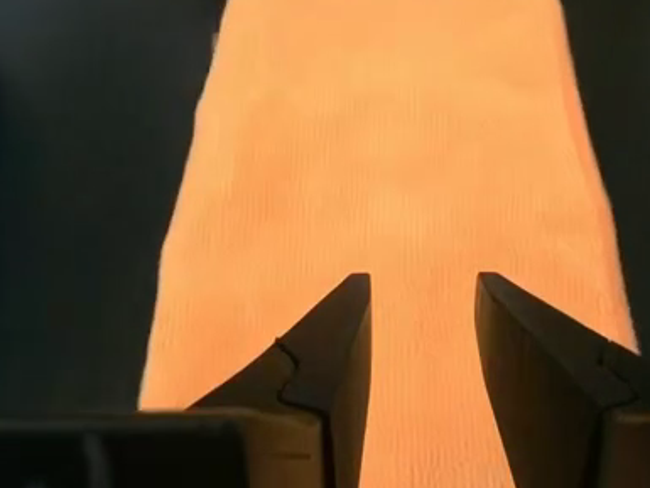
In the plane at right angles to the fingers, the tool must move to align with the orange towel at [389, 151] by 0.2 inches to the left and 0.1 inches up.
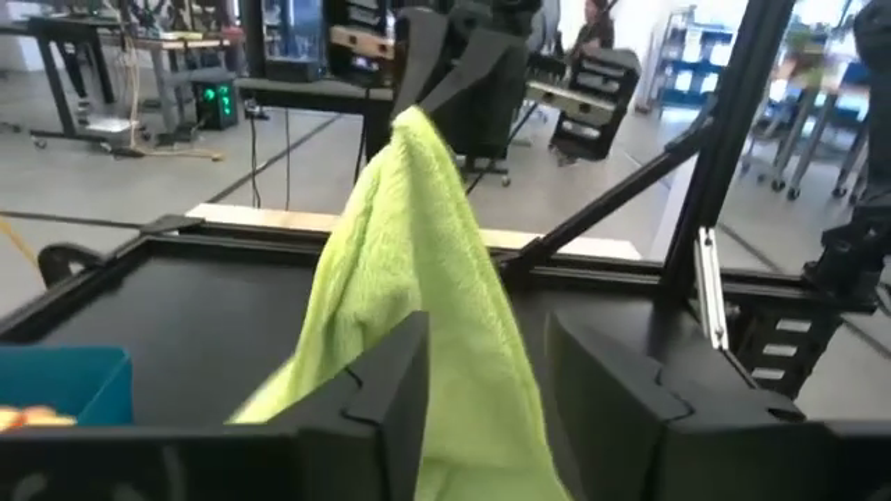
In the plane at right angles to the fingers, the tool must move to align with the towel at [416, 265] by 0.8 inches to the left and 0.2 inches up.
